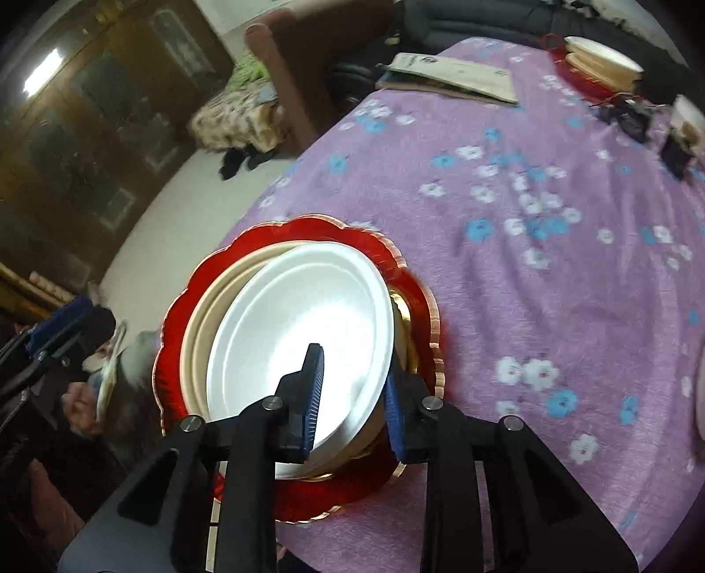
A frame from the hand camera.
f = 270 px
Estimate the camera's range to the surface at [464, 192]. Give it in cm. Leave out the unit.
21.4
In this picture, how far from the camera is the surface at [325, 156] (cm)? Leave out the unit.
27.9
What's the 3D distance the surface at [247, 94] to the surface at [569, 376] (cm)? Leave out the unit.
217.7
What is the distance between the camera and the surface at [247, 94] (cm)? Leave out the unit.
149.3
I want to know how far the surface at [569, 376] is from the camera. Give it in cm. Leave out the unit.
13.2
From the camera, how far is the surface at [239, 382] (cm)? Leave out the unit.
15.2
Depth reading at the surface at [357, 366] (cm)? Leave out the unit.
13.4
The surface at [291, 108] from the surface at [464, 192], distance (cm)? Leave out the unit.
128.2
